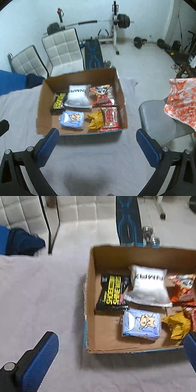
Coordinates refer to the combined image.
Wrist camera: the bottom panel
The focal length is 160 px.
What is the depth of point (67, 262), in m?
0.501
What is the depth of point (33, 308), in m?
0.418
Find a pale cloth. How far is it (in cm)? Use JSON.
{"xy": [2, 305], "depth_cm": 40.7}
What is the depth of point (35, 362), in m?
0.080
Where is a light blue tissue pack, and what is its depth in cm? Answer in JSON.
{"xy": [141, 325], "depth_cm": 38.7}
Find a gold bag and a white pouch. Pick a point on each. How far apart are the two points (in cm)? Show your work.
Gold bag: at (178, 323), depth ~ 38.1 cm
White pouch: at (149, 287), depth ~ 41.1 cm
Offset in the image plane ~ 11.8 cm
Depth offset = 41.1 - 38.1 = 3.0 cm
Distance = sqrt(offset in the image plane**2 + depth offset**2) = sqrt(11.8**2 + 3.0**2) = 12.2 cm
